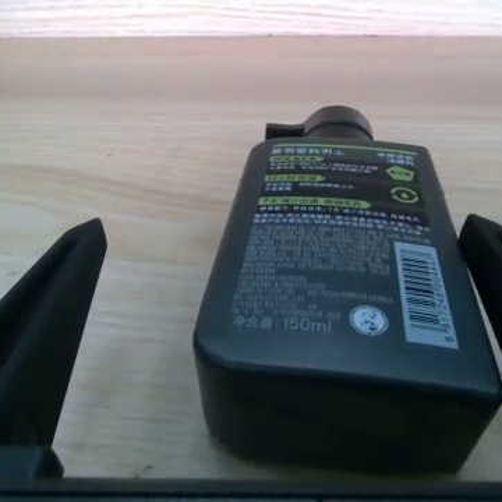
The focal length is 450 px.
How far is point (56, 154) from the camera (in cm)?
24.3
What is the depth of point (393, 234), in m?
0.12
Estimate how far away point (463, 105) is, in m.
0.29
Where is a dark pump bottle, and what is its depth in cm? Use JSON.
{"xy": [346, 367], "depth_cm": 8.8}
